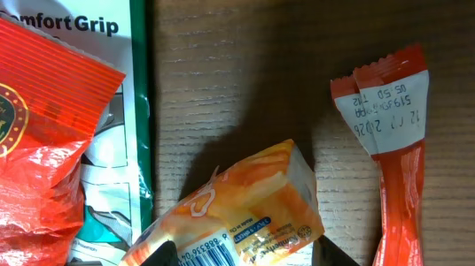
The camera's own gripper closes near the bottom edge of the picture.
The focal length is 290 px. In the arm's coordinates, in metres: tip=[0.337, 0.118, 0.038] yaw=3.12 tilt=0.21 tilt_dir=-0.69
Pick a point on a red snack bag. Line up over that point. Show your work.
Red snack bag: pixel (37, 89)
Spot straight below the gripper: (237, 263)
Gap right in the image ≈ -0.071 m
Gap up in the image ≈ 0.054 m
Image right, in the arm's axes = (cos(yaw), sin(yaw)) = (cos(3.12), sin(3.12)) = (-1.000, 0.022)
Image up, in the arm's axes = (-sin(yaw), cos(yaw)) = (-0.022, -1.000)
Move = gap right * image right + gap up * image up = -0.071 * (-1.000, 0.022) + 0.054 * (-0.022, -1.000) = (0.070, -0.056) m
Goal = tip + move = (0.337, 0.118) + (0.070, -0.056) = (0.407, 0.062) m
Length of the move = sqrt(0.070^2 + (-0.056)^2) = 0.090 m
Lined up already (within 0.02 m)? 0.090 >= 0.02, so no
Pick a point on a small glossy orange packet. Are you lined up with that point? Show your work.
Small glossy orange packet: pixel (245, 221)
Spot straight below the gripper: (237, 263)
Gap right in the image ≈ 0.003 m
Gap up in the image ≈ 0.016 m
Image right, in the arm's axes = (cos(yaw), sin(yaw)) = (cos(3.12), sin(3.12)) = (-1.000, 0.022)
Image up, in the arm's axes = (-sin(yaw), cos(yaw)) = (-0.022, -1.000)
Move = gap right * image right + gap up * image up = 0.003 * (-1.000, 0.022) + 0.016 * (-0.022, -1.000) = (-0.003, -0.016) m
Goal = tip + move = (0.337, 0.118) + (-0.003, -0.016) = (0.334, 0.102) m
Length of the move = sqrt((-0.003)^2 + (-0.016)^2) = 0.016 m
Lined up (within 0.02 m)? 0.016 < 0.02, so yes
